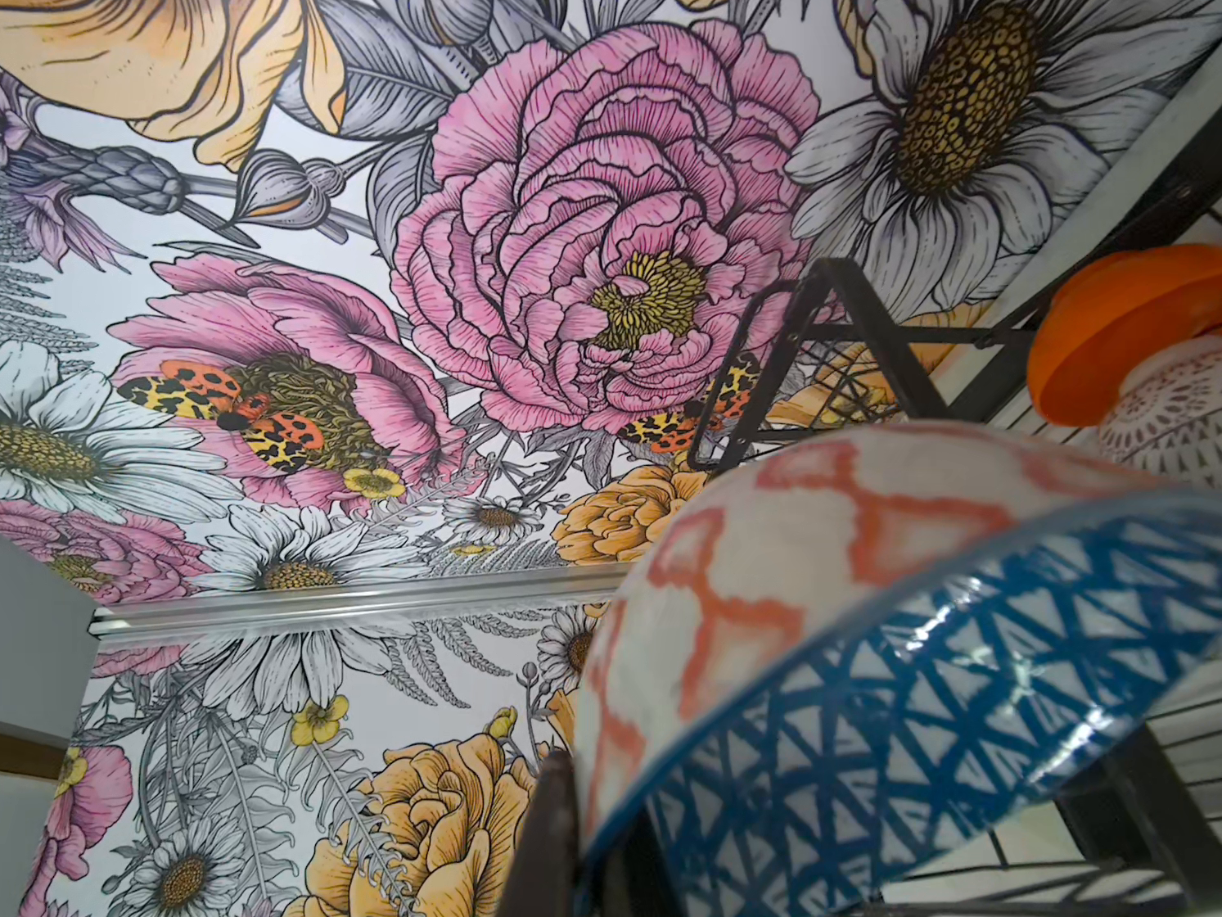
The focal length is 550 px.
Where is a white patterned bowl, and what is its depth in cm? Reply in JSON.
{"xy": [964, 684], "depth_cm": 12.1}
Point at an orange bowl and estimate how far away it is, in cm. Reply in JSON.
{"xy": [1144, 301], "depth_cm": 26.8}
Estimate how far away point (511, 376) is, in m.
0.486
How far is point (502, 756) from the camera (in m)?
0.710
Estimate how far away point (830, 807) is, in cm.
12.4
